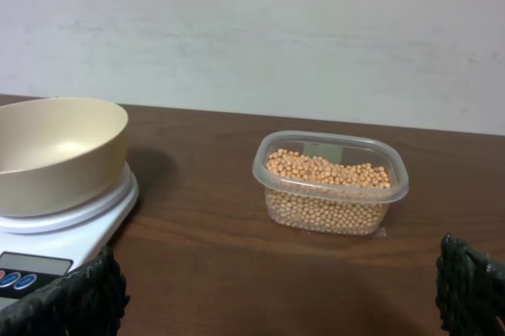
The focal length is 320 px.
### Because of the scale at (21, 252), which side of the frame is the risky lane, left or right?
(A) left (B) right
(A)

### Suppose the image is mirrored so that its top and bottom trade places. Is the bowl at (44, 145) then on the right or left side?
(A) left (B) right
(A)

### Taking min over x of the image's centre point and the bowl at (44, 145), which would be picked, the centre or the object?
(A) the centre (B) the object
(B)

